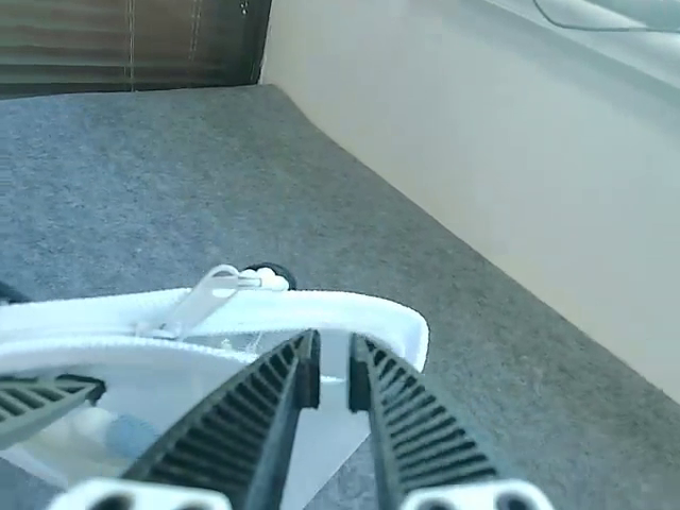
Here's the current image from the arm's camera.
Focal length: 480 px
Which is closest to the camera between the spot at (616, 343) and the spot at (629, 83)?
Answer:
the spot at (629, 83)
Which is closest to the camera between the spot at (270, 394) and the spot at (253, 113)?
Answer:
the spot at (270, 394)
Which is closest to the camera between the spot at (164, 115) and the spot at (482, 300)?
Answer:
the spot at (482, 300)
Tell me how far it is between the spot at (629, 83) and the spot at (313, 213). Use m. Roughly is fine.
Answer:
approx. 0.36 meters
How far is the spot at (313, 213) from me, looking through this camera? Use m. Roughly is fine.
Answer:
approx. 0.60 meters
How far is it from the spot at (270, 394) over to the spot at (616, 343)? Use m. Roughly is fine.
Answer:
approx. 0.56 meters
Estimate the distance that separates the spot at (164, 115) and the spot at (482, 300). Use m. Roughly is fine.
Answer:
approx. 0.49 meters
